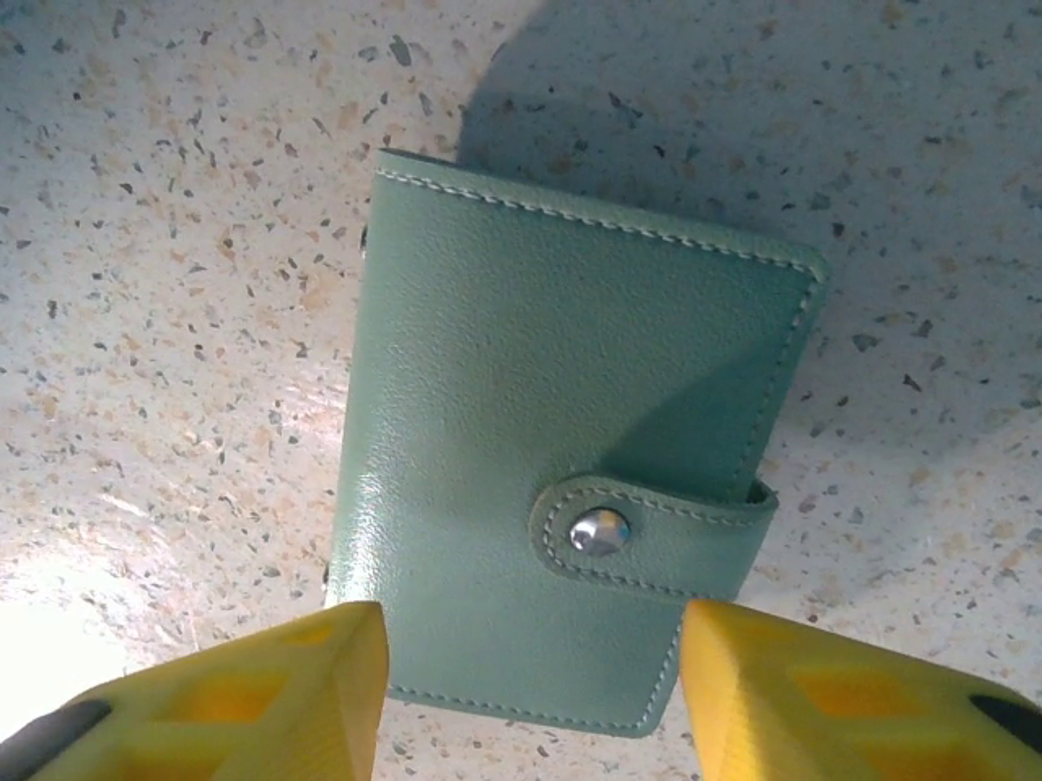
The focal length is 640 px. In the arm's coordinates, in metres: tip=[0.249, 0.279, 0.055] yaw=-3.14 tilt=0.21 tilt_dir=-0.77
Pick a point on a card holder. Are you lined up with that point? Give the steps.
Card holder: pixel (573, 362)
Going straight down, the gripper lands at: (548, 563)
Error right in the picture ≈ 0.004 m
Error up in the picture ≈ 0.035 m
Picture right, in the arm's axes = (cos(yaw), sin(yaw)) = (cos(-3.14), sin(-3.14)) = (-1.000, -0.002)
Picture up, in the arm's axes = (-sin(yaw), cos(yaw)) = (0.002, -1.000)
Move = error right × picture right + error up × picture up = 0.004 × (-1.000, -0.002) + 0.035 × (0.002, -1.000) = (-0.004, -0.035) m
Target = tip + move = (0.249, 0.279) + (-0.004, -0.035) = (0.245, 0.244) m
Distance to move = √((-0.004)² + (-0.035)²) = 0.035 m
Lined up (within 0.02 m)? 0.035 ≥ 0.02, so no
